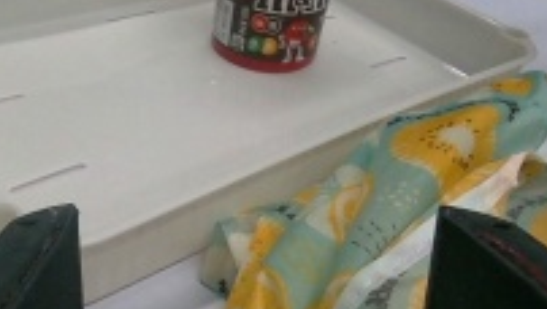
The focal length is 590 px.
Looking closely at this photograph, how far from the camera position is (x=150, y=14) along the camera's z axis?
0.380 meters

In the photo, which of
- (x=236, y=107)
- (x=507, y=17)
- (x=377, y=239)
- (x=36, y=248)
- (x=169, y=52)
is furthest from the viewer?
(x=507, y=17)

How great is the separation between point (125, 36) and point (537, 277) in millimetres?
313

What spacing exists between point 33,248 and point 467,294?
0.214 feet

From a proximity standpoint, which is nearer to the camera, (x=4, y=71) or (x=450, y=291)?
(x=450, y=291)

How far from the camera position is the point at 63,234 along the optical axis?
0.286ft

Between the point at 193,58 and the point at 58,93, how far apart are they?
0.087 meters

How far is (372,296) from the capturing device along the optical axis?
5.26 inches

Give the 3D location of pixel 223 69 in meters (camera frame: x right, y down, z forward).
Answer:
(-0.030, -0.049, 0.345)

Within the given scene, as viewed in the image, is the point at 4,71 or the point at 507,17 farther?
the point at 507,17

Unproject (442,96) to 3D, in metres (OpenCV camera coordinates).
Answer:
(0.080, -0.027, 0.299)

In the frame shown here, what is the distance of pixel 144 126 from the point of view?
0.287 m

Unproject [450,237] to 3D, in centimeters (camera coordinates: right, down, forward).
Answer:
(2.8, 1.3, 9.7)

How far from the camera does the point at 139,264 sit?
203 millimetres

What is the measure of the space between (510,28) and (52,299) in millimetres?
351

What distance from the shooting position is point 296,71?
1.178 ft

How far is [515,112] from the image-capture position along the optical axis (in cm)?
22.3

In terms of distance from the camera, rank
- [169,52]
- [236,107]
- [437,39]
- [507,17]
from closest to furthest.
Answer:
1. [236,107]
2. [169,52]
3. [437,39]
4. [507,17]

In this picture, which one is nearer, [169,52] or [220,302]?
[220,302]

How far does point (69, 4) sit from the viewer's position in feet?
1.148

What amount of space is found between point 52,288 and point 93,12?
0.316 metres

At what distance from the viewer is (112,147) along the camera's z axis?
0.268 metres
